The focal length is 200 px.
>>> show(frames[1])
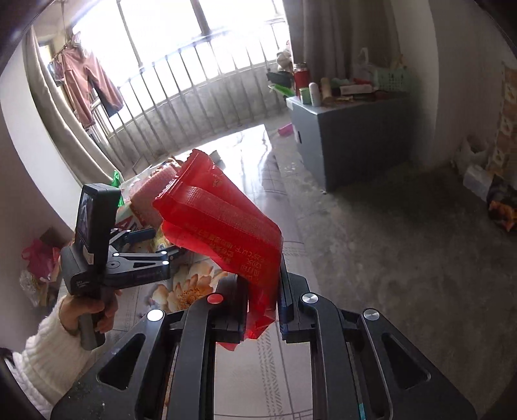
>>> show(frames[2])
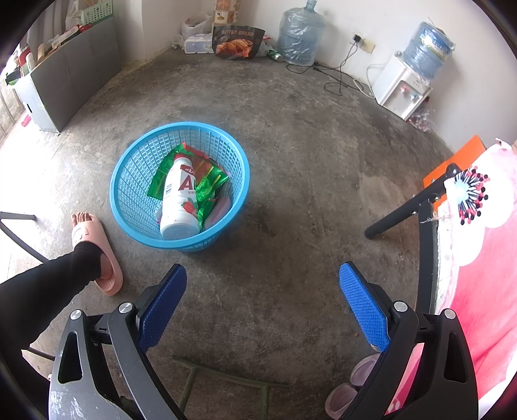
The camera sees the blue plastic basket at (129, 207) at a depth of 0.304 meters.
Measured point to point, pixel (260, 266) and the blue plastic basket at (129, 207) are 0.320 meters apart.
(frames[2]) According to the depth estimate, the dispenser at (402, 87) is 0.786 meters from the camera.
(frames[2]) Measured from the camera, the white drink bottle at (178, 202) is 0.288 meters away.
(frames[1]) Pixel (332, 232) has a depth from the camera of 0.761 meters.
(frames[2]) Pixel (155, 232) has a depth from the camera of 0.373 meters.
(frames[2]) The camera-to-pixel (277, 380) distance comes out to 0.357 meters.
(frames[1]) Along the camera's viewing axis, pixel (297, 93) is 0.851 meters out.
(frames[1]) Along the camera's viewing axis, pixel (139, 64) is 1.227 meters out.
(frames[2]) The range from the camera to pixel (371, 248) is 0.539 meters.
